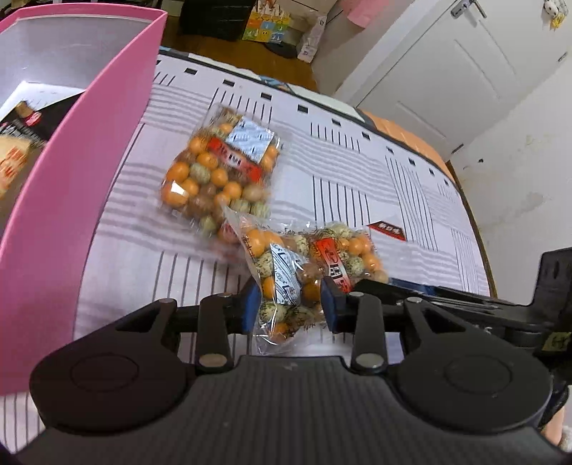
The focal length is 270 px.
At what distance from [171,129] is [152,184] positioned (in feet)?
0.229

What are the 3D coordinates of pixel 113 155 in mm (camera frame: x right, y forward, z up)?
(-137, 172, 52)

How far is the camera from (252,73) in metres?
0.374

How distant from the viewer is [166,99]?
0.828ft

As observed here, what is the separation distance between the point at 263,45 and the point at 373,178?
141.6cm

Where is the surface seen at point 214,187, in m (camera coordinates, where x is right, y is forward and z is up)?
(-0.058, 0.202, 0.027)

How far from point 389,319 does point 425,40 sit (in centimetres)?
129.7

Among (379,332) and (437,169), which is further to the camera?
(437,169)

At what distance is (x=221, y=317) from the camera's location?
83 millimetres

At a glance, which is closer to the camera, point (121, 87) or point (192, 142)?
point (121, 87)

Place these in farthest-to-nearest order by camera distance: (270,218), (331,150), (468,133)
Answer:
(468,133), (331,150), (270,218)

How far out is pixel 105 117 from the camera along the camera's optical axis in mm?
131

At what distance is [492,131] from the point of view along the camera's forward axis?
1279mm

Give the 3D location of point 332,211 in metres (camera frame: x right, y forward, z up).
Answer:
(0.046, 0.277, 0.011)

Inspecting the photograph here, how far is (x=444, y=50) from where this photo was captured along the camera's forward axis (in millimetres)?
906

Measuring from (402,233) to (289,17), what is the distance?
5.062 ft

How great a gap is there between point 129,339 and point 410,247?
0.318m

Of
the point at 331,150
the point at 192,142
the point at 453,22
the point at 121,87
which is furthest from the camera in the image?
the point at 453,22

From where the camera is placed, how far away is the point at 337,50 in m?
1.207

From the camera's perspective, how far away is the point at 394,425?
3.9 cm

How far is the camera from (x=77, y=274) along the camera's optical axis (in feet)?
0.438

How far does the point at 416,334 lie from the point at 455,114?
1649 millimetres

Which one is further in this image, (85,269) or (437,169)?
(437,169)
